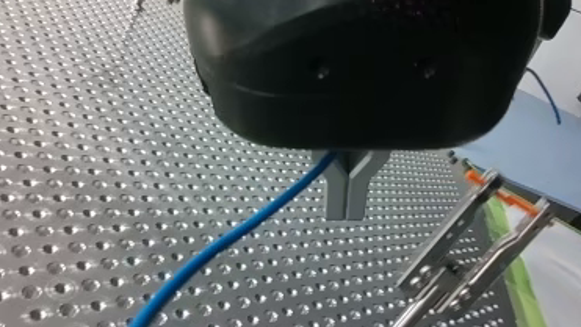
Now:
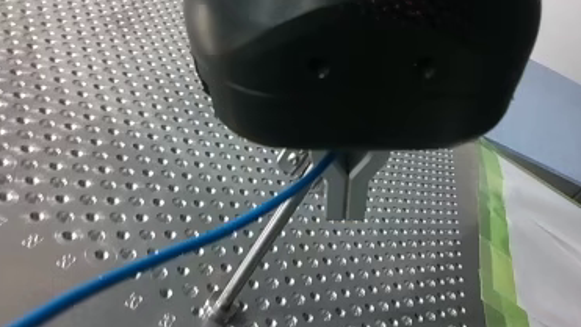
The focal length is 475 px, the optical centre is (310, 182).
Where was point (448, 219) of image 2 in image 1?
hidden
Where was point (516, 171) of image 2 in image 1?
hidden
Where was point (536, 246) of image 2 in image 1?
[550, 280]
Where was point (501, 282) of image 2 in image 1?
out of view
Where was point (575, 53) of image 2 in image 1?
[539, 72]
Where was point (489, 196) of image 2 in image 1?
[499, 232]
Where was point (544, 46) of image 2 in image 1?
hidden
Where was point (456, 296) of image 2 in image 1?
out of view
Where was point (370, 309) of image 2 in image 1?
out of view
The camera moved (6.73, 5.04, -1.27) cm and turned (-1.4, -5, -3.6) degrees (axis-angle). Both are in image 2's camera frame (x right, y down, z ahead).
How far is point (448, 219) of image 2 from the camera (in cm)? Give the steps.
In image 1: hidden, so can't triangulate
Depth by eye ≈ 50.6 cm
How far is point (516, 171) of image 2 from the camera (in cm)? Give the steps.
In image 1: hidden, so can't triangulate
Depth by eye ≈ 78.0 cm
